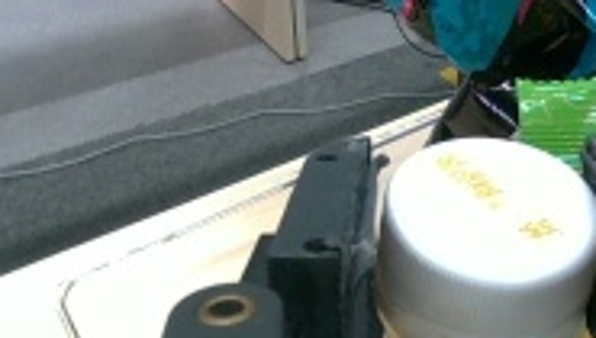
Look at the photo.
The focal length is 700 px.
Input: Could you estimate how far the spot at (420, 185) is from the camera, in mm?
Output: ~86 mm
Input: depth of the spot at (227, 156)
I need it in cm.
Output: ~148.1 cm
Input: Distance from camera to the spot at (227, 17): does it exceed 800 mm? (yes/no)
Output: yes
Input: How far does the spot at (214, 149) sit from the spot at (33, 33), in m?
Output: ~0.739 m
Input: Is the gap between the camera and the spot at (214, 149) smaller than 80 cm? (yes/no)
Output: no
